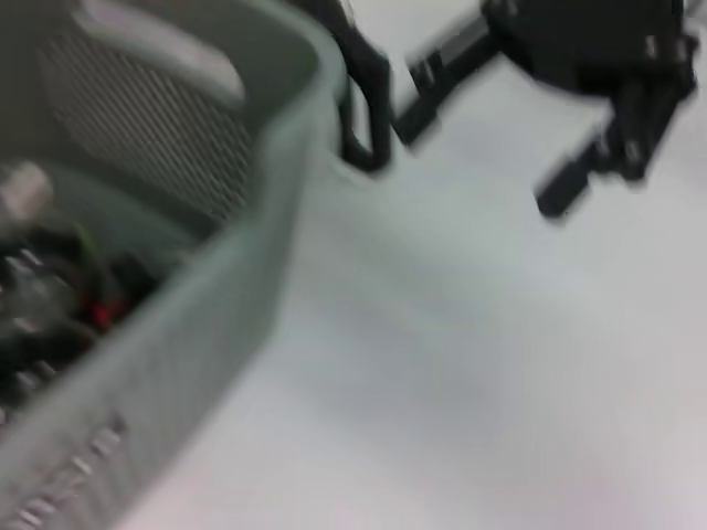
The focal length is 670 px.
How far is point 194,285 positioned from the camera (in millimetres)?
263

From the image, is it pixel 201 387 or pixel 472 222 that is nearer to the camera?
pixel 201 387

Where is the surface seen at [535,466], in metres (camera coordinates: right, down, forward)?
(0.103, 0.108, 0.371)

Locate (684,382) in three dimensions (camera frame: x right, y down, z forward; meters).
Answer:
(0.208, 0.070, 0.418)

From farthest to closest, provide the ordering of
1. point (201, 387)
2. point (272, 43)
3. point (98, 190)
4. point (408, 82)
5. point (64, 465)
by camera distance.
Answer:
point (408, 82) > point (98, 190) > point (201, 387) > point (272, 43) > point (64, 465)

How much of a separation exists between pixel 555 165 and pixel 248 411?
0.307 metres

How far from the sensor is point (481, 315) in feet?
1.396

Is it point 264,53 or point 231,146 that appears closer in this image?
point 264,53

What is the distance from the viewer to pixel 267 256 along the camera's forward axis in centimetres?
32.1

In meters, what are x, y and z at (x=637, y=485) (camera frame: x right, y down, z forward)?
(0.160, 0.119, 0.374)

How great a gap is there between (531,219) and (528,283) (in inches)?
2.31

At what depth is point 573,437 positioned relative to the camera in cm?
38.5

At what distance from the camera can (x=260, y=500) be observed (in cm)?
33.7

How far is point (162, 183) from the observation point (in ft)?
1.356

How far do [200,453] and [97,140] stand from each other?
204 millimetres

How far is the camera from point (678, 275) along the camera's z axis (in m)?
0.471

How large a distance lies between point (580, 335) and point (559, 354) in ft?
0.075

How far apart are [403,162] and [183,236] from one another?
0.173m

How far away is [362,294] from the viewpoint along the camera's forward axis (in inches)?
16.61

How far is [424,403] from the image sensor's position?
38.3cm

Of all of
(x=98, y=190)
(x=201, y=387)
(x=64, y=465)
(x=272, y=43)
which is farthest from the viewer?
(x=98, y=190)

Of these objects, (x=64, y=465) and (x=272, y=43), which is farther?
(x=272, y=43)

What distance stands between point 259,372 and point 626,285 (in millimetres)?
256
